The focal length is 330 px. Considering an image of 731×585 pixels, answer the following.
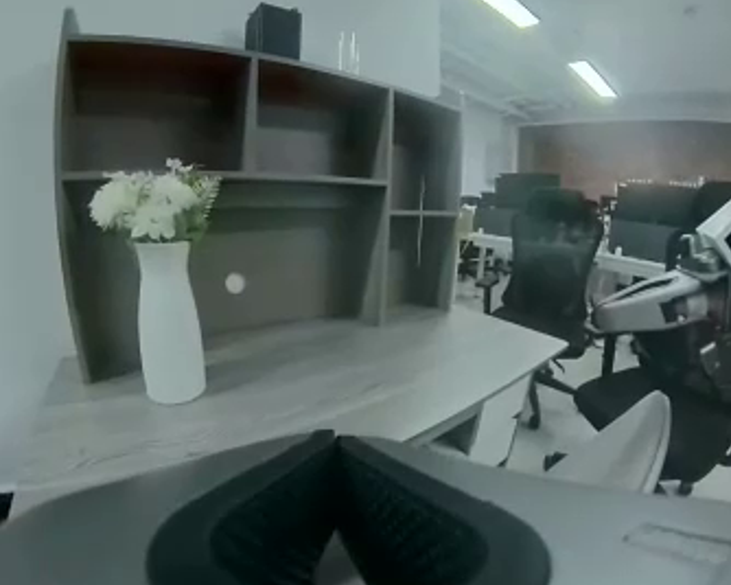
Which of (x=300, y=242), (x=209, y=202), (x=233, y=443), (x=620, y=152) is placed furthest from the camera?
(x=620, y=152)

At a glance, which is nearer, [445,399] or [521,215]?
[445,399]

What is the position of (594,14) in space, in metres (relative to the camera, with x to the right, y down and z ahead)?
(2.289, -2.631, 2.266)

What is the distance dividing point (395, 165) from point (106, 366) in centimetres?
83.5

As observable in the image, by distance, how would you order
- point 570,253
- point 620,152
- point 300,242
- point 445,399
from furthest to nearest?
point 620,152, point 570,253, point 300,242, point 445,399

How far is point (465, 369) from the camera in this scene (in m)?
0.627

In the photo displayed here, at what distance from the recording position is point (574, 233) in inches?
69.34

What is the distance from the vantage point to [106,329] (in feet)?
1.738

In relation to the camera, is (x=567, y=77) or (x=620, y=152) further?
(x=620, y=152)

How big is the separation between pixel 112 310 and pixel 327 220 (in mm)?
529

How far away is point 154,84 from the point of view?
1.602ft

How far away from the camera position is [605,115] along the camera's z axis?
13.767ft

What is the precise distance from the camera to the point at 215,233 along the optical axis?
653 mm

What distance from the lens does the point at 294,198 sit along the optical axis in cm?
73.2

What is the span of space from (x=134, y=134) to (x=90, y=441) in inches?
21.02

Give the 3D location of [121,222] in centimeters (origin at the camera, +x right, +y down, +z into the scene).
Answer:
(-30.3, -8.6, 34.1)

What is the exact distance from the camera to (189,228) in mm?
409

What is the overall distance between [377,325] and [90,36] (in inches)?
32.21

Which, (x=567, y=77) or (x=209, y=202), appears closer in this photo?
(x=209, y=202)

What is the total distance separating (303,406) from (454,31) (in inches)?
154.70

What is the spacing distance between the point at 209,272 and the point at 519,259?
1.844 meters

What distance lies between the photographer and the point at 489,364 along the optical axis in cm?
65.2

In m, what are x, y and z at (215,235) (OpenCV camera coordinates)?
(-0.320, -0.122, 0.655)
